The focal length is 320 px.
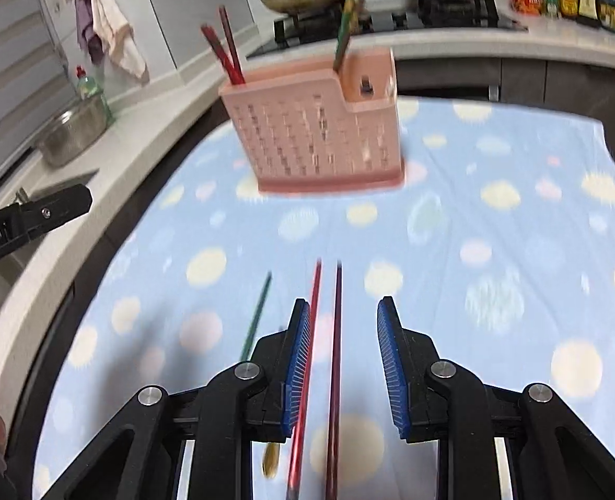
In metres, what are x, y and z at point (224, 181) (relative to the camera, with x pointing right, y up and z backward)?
(-0.122, 0.098, -0.455)

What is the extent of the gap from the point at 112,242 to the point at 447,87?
76.4 cm

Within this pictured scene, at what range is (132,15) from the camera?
615 millimetres

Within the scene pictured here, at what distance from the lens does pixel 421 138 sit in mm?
407

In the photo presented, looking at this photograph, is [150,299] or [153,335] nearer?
[153,335]

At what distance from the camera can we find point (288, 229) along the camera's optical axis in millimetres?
356

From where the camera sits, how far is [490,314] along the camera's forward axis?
226 millimetres

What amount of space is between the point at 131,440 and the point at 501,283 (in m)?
0.274

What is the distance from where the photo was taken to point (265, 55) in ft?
2.473

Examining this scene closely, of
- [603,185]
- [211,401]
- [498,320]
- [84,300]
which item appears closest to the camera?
[211,401]

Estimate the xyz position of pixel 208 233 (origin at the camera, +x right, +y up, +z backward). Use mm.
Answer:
(-124, 20, -391)

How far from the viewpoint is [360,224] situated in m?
0.331

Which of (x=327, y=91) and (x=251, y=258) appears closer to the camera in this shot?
(x=327, y=91)

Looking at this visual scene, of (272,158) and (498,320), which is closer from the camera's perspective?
(498,320)

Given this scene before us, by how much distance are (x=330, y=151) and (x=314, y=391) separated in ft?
0.783

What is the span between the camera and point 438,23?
2.088 ft

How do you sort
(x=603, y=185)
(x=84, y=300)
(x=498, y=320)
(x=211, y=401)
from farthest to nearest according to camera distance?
(x=84, y=300), (x=603, y=185), (x=498, y=320), (x=211, y=401)

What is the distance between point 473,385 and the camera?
0.224 ft

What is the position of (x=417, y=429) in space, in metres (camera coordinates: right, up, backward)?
(0.024, -0.043, -0.065)

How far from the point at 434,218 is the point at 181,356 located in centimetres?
28.4

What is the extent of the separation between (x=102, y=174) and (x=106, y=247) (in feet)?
0.502

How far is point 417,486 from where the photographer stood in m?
0.163

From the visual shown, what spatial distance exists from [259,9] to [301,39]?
504 mm
